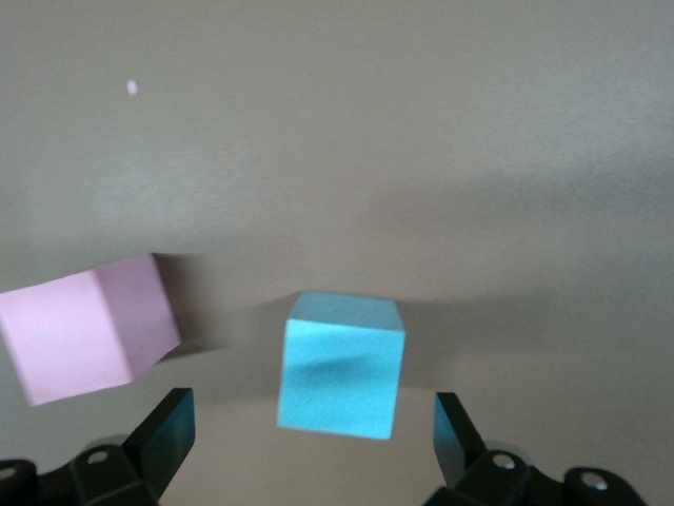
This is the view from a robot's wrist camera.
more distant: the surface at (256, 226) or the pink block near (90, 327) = The surface at (256, 226)
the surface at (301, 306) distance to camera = 23.2 cm
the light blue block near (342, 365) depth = 20.6 cm
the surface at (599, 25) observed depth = 23.3 cm
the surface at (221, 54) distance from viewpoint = 24.5 cm
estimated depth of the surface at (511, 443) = 27.3 cm
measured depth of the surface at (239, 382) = 27.6 cm
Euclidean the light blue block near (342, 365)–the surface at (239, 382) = 10.3 cm
